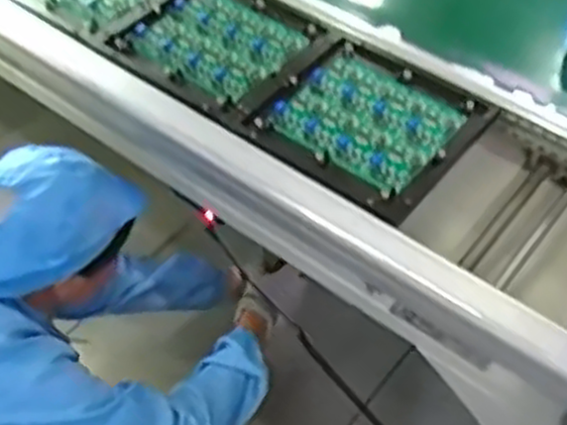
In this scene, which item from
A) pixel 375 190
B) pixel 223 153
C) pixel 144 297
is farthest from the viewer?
pixel 144 297

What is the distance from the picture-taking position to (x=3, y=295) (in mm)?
990

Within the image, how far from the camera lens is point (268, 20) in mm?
1075

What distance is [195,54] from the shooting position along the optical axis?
1033mm

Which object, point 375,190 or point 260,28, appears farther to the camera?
point 260,28

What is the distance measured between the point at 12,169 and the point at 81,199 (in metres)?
0.086

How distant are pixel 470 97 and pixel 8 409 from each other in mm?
659

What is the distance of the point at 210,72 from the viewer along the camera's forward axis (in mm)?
1012

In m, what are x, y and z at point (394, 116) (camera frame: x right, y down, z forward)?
(0.135, -0.117, 0.949)

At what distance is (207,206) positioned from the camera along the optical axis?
42.36 inches

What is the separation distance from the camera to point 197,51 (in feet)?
3.407

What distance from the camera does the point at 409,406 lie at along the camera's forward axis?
4.729 ft

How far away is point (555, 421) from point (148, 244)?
1.095 m

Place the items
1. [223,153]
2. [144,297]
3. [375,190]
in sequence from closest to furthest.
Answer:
[375,190]
[223,153]
[144,297]

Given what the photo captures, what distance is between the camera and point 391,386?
1.467 m

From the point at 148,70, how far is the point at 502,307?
1.719ft

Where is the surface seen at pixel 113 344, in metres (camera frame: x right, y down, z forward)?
(-0.302, 0.237, 1.488)

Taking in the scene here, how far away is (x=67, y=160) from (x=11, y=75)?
0.150 metres

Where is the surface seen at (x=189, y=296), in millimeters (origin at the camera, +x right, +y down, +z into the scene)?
(-154, 141, 1371)

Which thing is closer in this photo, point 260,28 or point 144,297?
point 260,28

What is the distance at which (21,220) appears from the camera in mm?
957

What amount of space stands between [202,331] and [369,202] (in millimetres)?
759

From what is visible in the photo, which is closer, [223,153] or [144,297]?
[223,153]
